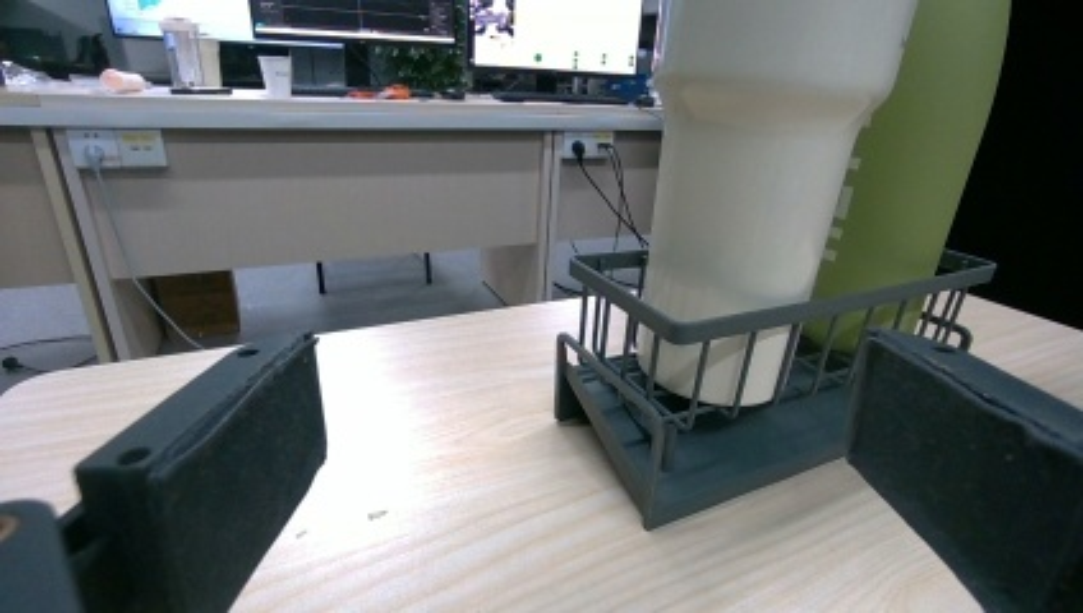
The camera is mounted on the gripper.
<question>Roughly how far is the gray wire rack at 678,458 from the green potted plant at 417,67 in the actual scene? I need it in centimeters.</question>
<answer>Taking depth into account, the gray wire rack at 678,458 and the green potted plant at 417,67 are 190.7 cm apart.</answer>
